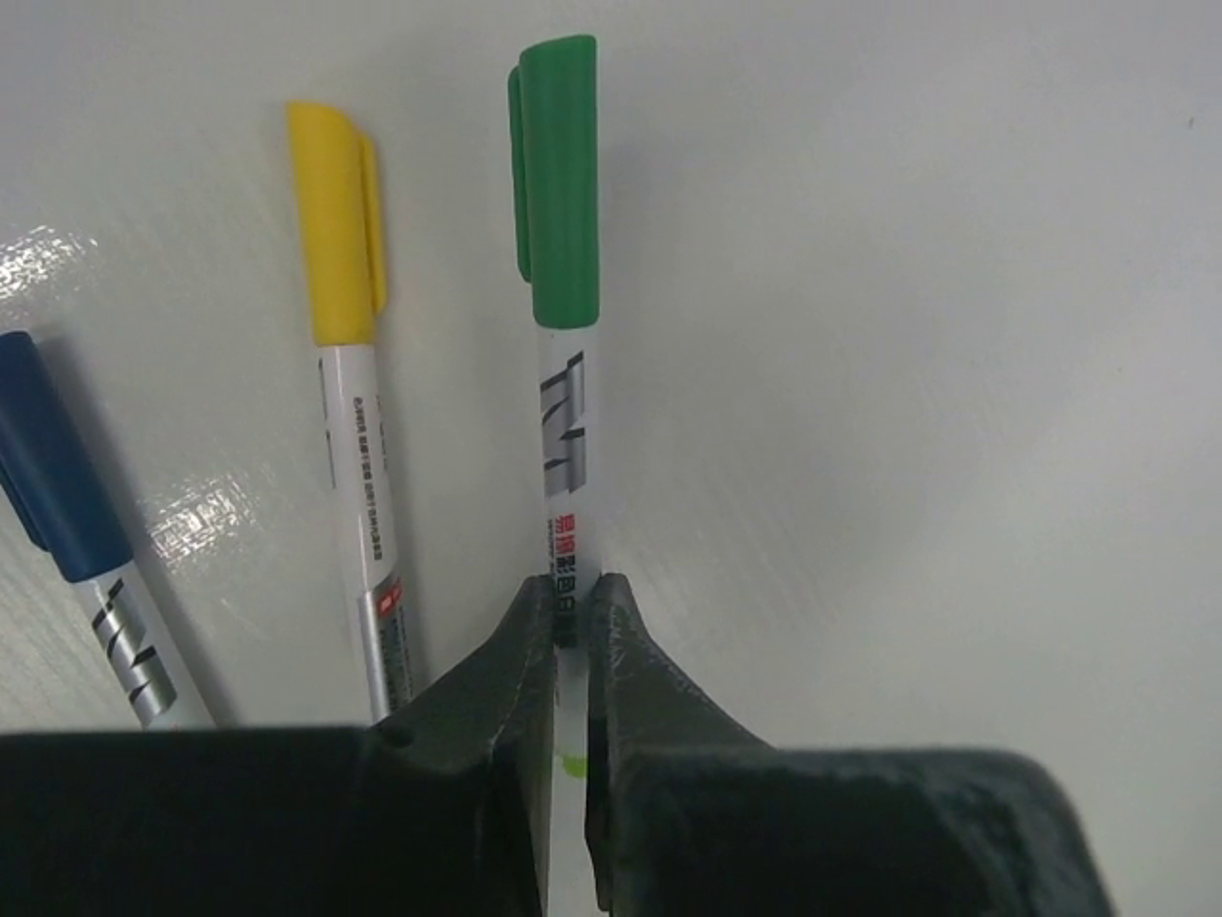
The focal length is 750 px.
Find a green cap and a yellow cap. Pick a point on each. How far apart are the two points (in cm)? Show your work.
Green cap: pixel (554, 119), depth ≈ 10.5 cm
Yellow cap: pixel (333, 153), depth ≈ 12.9 cm
Offset in the image plane ≈ 4.1 cm
Depth offset = 12.9 − 10.5 = 2.4 cm
Total distance = √(offset in the image plane² + depth offset²) = √(4.1² + 2.4²) = 4.8 cm
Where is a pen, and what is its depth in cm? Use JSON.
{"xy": [48, 478], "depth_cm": 12.2}
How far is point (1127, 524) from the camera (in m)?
0.212
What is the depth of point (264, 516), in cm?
14.1
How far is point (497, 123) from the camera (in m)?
0.145
